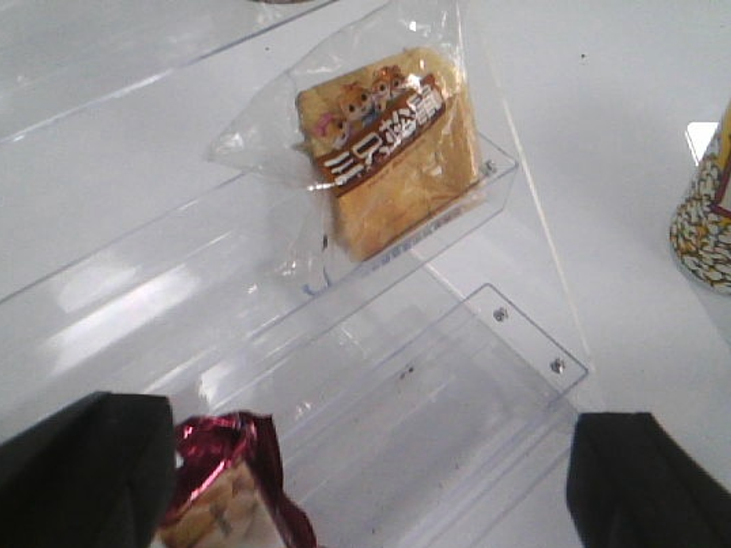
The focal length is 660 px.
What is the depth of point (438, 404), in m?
0.39
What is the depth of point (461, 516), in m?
0.35
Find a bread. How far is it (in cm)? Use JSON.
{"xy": [387, 128], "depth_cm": 26.7}
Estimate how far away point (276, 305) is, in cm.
42.0
